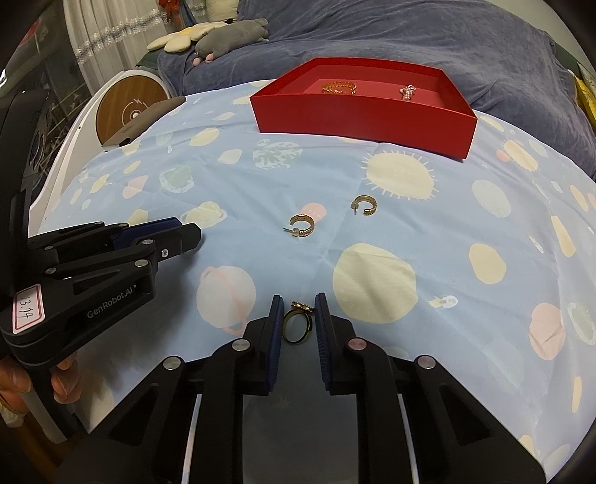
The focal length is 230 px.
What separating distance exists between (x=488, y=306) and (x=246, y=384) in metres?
0.144

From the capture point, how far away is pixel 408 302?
11.8 cm

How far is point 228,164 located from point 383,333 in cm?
20.7

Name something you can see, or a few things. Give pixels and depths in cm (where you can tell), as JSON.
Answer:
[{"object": "gold ring", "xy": [297, 329]}, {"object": "planet-print sheet", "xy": [465, 208], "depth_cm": 15.0}, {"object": "red tray", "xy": [357, 115], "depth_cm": 19.5}, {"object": "gold bracelet", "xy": [339, 88]}]

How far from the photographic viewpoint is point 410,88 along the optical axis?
0.908ft

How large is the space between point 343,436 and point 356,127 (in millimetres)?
249

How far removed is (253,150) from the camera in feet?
0.750

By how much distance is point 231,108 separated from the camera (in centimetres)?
32.8

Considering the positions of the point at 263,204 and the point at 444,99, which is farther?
the point at 444,99

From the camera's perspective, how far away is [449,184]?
0.167 m

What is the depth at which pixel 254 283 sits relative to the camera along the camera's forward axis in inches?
5.50

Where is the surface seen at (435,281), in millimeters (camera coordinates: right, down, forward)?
(85, 24, 122)

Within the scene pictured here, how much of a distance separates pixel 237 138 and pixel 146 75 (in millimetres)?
1100

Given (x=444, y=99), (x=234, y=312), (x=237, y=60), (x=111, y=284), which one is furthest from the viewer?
(x=237, y=60)

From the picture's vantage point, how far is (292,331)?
12.0 centimetres

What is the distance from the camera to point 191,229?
0.488ft

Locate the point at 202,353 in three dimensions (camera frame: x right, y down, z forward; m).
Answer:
(-0.057, 0.067, 0.116)

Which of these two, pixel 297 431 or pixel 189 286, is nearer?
pixel 297 431
